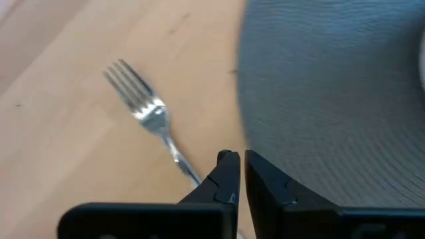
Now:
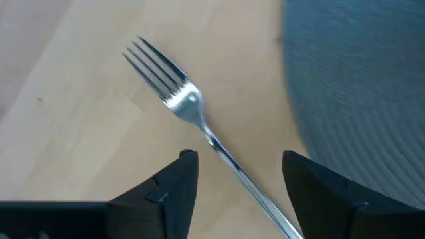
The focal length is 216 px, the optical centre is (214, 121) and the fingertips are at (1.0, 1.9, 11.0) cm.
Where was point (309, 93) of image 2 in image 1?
[256, 116]
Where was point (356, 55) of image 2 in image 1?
[296, 88]
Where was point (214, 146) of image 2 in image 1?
[175, 155]
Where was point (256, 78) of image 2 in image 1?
[214, 100]
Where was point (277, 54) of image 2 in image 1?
[232, 83]
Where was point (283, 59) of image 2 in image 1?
[238, 87]
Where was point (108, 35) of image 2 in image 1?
[93, 56]
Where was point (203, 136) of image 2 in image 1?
[166, 146]
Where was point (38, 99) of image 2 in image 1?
[18, 105]
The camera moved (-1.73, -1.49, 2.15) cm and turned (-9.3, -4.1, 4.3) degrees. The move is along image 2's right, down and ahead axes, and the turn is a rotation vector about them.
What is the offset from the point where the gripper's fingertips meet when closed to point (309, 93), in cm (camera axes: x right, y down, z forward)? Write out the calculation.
Same point in image 1: (256, 116)
Lens distortion: small
Without the rotation = (256, 116) rotated by (9.3, 4.1, -4.3) degrees = (271, 76)
Disparity in x = 271 − 309 = -38 px
Pixels from centre = 271 − 214 = 57 px
Depth = (focal length × move right − pixels from centre × move ahead) / disparity = (216 × (-1.73) − 57 × 2.15) / (-38) = (-373.68 − 122.55) / (-38) = -496.23 / (-38) = 13.1 cm
Right of the camera = (x − centre x) × depth / focal length = (309 − 214) × 13.1 / 216 = 5.8 cm
Down from the camera = (y − centre y) × depth / focal length = (93 − 121) × 13.1 / 216 = -1.7 cm
Offset = (right, down, depth) − fingertips = (5.8, -1.7, 13.1) − (1.0, 1.9, 11.0) = (4.8, -3.6, 2.1) cm
Would the fingertips close on that exact spot? no
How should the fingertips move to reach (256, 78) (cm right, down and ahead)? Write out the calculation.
Same point in image 1: (214, 100)
Lens distortion: small
Without the rotation = (214, 100) rotated by (9.3, 4.1, -4.3) degrees = (227, 63)
Disparity in x = 227 − 256 = -29 px
Pixels from centre = 227 − 214 = 13 px
Depth = (focal length × move right − pixels from centre × move ahead) / disparity = (216 × (-1.73) − 13 × 2.15) / (-29) = (-373.68 − 27.95) / (-29) = -401.63 / (-29) = 13.8 cm
Right of the camera = (x − centre x) × depth / focal length = (256 − 214) × 13.8 / 216 = 2.7 cm
Down from the camera = (y − centre y) × depth / focal length = (78 − 121) × 13.8 / 216 = -2.7 cm
Offset = (right, down, depth) − fingertips = (2.7, -2.7, 13.8) − (1.0, 1.9, 11.0) = (1.7, -4.6, 2.8) cm
Would the fingertips close on that exact spot? no
